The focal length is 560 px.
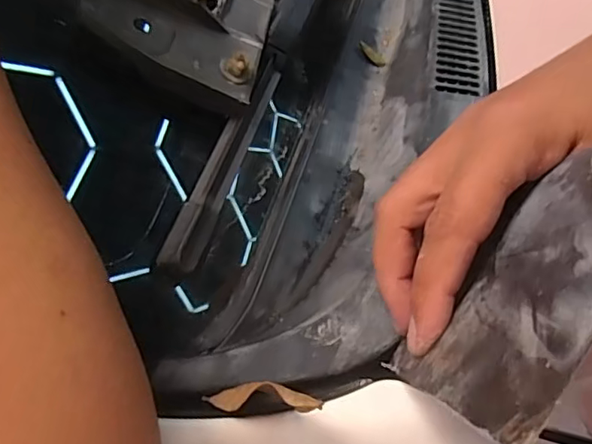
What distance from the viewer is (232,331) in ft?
0.806

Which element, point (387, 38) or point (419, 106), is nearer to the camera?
point (419, 106)

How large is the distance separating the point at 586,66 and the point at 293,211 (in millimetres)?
150

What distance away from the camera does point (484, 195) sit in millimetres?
194

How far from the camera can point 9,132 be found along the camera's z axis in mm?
155

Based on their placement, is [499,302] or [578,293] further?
[499,302]

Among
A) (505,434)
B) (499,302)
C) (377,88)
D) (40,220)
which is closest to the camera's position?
(505,434)

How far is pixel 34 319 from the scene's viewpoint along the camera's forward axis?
130 millimetres

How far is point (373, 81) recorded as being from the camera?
0.376m

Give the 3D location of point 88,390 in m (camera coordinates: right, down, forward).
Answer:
(-0.048, 0.039, 0.132)

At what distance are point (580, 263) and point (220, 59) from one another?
0.212 m

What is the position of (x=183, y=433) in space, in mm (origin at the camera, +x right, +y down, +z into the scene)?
(-38, 72, 192)

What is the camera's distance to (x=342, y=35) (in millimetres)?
388

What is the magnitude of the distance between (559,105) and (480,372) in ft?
0.335

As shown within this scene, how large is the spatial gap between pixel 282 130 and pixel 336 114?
0.139 ft

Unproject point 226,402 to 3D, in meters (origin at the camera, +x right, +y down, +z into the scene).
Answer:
(-0.025, 0.064, 0.201)

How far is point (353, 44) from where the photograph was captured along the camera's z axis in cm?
38.6

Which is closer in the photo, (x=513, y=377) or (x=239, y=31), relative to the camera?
(x=513, y=377)

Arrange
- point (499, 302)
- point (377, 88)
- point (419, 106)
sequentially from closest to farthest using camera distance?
point (499, 302), point (419, 106), point (377, 88)

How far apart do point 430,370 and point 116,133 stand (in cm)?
33.6

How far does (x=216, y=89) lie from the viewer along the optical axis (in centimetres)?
27.7

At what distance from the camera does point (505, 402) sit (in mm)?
133

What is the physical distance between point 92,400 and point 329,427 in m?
0.104
